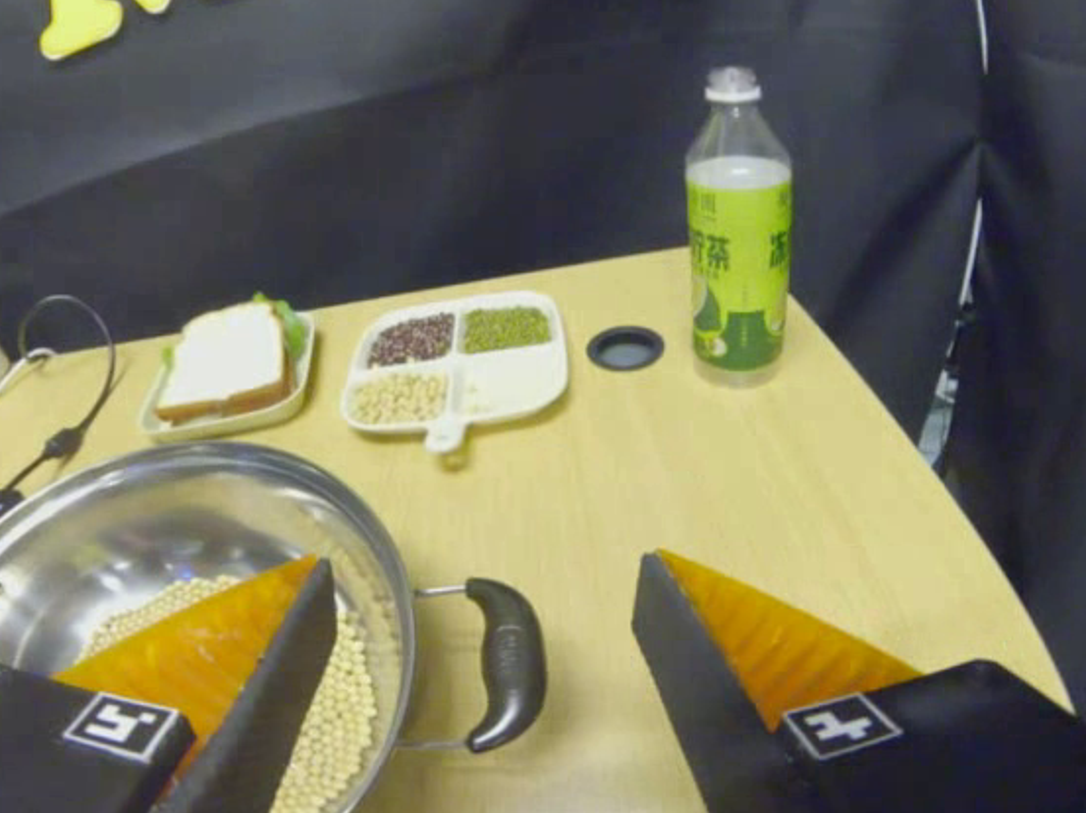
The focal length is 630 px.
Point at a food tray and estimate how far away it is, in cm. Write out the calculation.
Pixel: (503, 381)
Edge pixels: (342, 393), (568, 355)
Size in pixels = √((568 - 342)² + (393 - 355)²) = 229 px
Physical size ≈ 16.6 cm
Distance = focal length · physical size / size in pixels = 630 · 16.6 / 229 = 45.7 cm
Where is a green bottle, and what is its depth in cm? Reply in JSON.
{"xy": [739, 189], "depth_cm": 31.1}
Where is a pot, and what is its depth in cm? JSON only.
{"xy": [207, 509], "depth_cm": 30.9}
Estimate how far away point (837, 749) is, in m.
0.06
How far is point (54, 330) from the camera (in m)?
0.74
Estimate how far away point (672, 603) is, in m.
0.12
